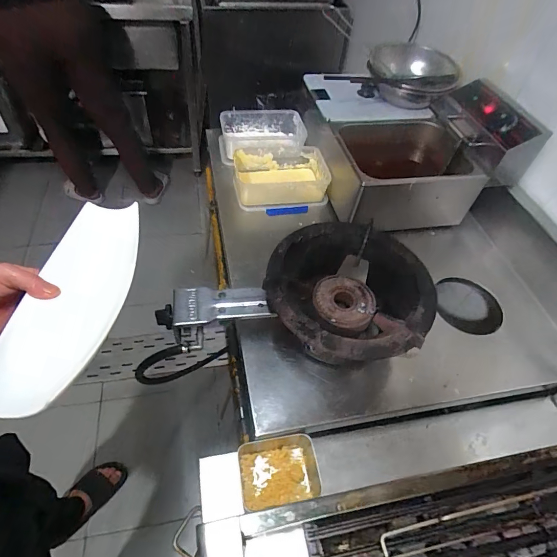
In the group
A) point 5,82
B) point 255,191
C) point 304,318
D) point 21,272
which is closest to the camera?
point 21,272

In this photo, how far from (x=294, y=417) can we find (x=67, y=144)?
183.6 cm

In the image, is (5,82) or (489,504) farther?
(5,82)

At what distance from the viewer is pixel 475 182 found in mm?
907

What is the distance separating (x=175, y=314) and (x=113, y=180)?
153.2 centimetres

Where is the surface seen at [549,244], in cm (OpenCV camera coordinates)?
(63.6, -8.0, 90.0)

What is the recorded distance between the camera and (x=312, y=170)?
1.14 metres

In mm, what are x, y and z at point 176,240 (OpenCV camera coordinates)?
(-491, -182, 1790)

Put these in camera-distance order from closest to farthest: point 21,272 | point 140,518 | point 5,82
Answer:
point 21,272 < point 140,518 < point 5,82

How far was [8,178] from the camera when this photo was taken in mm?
1935

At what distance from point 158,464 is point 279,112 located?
4.020 feet

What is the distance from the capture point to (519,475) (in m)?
0.49

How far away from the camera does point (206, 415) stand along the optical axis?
4.370ft

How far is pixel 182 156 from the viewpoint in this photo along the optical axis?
7.036ft

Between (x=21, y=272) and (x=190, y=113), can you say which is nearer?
(x=21, y=272)

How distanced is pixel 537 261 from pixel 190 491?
1185mm

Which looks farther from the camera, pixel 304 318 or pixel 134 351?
pixel 134 351

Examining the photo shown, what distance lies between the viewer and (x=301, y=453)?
2.320 feet

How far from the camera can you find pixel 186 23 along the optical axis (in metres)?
1.59

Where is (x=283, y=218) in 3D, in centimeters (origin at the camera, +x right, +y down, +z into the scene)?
(1.3, -16.4, 102.8)

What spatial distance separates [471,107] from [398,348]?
28.59 inches

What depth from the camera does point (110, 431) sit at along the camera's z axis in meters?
1.31

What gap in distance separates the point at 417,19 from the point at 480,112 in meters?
0.70
